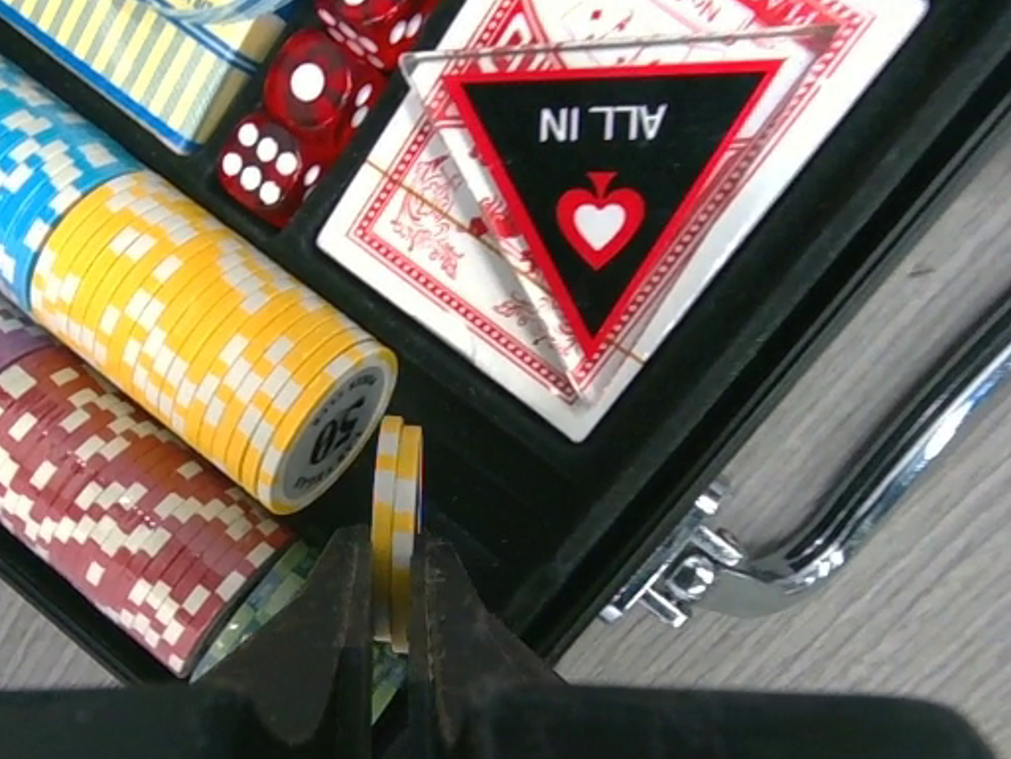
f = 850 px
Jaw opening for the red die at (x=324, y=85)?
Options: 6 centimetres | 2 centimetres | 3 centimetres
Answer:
2 centimetres
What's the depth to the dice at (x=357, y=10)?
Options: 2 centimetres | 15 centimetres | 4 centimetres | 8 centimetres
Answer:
15 centimetres
